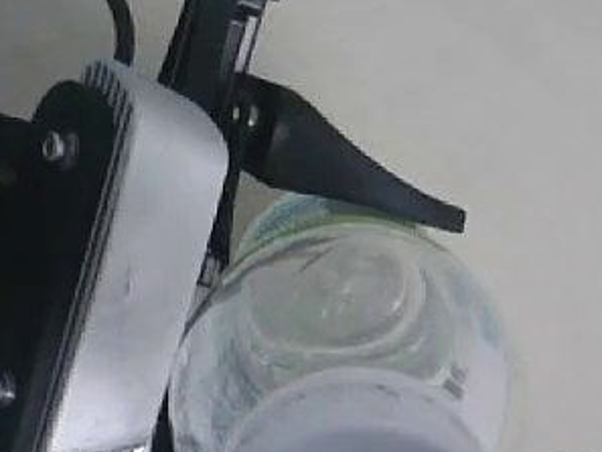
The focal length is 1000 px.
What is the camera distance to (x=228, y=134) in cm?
24.6

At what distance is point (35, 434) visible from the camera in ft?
0.576

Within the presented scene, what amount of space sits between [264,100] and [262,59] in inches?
5.25

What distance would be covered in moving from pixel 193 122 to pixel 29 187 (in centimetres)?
3.2

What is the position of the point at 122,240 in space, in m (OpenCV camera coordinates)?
(-0.031, 0.002, 0.172)

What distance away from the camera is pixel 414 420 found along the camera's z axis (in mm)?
121

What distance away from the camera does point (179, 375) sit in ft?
0.609

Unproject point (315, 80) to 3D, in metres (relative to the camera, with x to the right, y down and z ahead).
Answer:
(0.005, -0.054, 0.372)

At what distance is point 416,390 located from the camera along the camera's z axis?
0.130 meters

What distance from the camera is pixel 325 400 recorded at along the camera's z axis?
0.416ft

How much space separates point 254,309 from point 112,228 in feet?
0.100

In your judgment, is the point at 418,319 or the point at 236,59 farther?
the point at 236,59

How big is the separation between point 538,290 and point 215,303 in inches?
7.43

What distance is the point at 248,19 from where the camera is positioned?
0.824 feet

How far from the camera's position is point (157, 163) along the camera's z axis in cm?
17.3

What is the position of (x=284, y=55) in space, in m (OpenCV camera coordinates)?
(-0.006, -0.063, 0.375)

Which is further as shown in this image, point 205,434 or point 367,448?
point 205,434

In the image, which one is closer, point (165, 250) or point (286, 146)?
point (165, 250)

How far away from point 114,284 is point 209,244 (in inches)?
1.13

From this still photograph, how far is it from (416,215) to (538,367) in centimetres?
10.8

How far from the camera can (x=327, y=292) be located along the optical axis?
184 millimetres

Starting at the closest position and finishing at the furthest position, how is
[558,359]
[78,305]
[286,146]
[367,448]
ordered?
[367,448]
[78,305]
[286,146]
[558,359]

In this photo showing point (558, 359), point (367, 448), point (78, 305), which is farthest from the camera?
point (558, 359)
